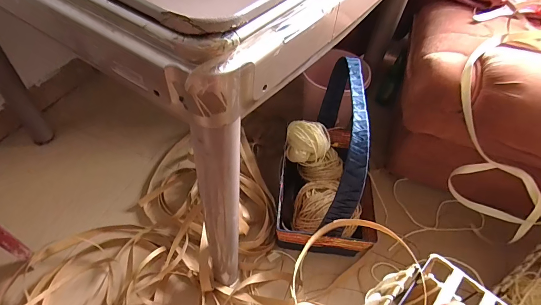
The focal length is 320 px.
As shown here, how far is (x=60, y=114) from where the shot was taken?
49.57 inches

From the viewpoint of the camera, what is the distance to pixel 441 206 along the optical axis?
111.0cm

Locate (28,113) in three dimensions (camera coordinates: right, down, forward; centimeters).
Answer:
(-85.3, -13.8, 113.0)

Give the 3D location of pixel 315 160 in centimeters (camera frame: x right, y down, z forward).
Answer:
(14.8, 2.7, 105.6)

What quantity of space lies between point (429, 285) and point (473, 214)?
841mm

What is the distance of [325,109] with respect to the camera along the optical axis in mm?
1075

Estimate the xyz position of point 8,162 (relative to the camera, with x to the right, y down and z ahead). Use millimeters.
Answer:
(-899, 35, 1098)

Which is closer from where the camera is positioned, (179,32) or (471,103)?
(179,32)

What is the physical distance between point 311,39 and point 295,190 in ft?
2.179

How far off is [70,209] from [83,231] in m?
0.136

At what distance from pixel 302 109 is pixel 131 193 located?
0.698 m

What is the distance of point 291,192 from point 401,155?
16.60 inches

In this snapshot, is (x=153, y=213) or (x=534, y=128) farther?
(x=153, y=213)

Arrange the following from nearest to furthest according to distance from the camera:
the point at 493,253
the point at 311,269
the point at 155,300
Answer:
the point at 155,300 → the point at 311,269 → the point at 493,253

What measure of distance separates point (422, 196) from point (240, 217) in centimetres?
66.1

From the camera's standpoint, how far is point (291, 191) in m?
1.049

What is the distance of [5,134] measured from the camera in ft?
3.662

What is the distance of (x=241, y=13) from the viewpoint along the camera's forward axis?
0.997 feet

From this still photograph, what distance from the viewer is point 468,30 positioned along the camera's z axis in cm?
93.3

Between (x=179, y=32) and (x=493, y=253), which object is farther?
(x=493, y=253)

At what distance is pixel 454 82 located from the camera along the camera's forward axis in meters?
0.776

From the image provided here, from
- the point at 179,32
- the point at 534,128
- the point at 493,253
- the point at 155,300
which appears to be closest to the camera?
the point at 179,32

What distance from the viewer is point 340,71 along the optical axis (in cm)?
97.6
